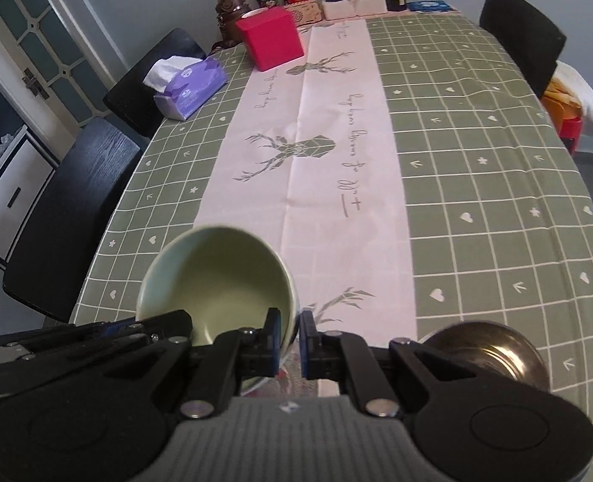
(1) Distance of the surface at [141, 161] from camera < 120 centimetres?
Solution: yes
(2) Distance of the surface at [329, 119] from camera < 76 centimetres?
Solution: yes
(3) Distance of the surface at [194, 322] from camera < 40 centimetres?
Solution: yes
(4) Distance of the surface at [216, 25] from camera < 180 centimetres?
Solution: yes
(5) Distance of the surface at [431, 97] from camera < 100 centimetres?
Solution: yes
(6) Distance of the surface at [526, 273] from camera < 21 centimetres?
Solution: no
